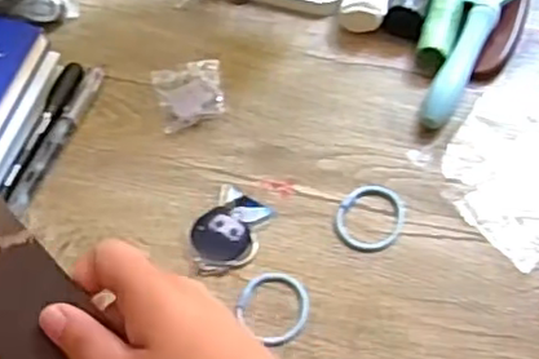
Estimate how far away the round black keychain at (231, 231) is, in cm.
49.3
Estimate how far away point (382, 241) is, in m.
0.501
